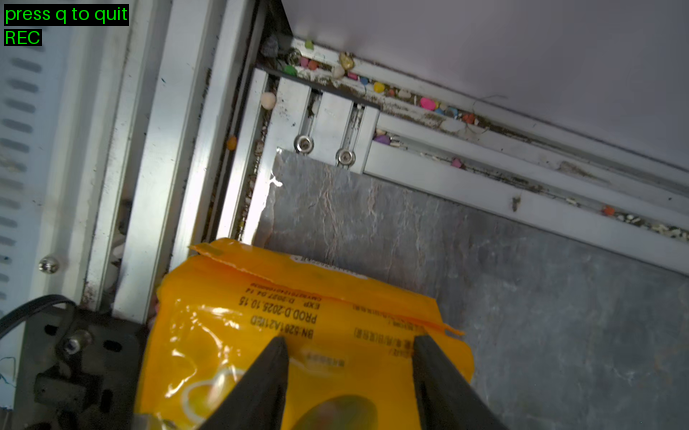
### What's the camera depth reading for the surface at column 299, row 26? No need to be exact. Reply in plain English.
Roughly 0.17 m.

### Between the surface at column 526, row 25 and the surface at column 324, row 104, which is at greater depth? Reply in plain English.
The surface at column 324, row 104 is further.

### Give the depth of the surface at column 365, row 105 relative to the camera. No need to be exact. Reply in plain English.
0.17 m or so.

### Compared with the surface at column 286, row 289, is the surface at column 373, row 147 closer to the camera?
no

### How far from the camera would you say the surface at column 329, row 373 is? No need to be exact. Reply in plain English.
0.10 m from the camera.

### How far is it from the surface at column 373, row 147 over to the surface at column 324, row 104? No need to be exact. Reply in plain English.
About 0.04 m.

